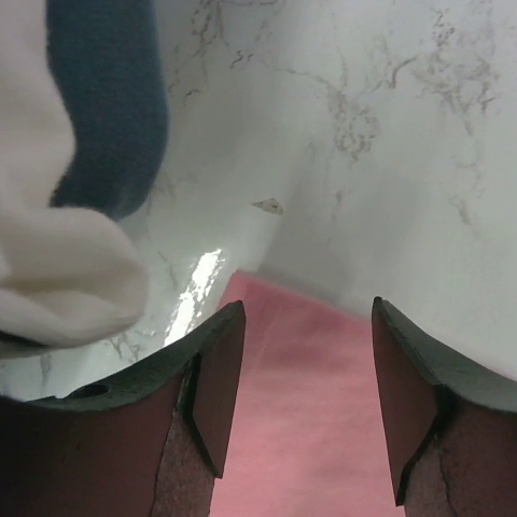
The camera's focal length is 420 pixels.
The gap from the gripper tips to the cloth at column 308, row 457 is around 6.8 centimetres.
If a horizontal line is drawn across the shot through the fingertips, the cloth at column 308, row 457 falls below it.
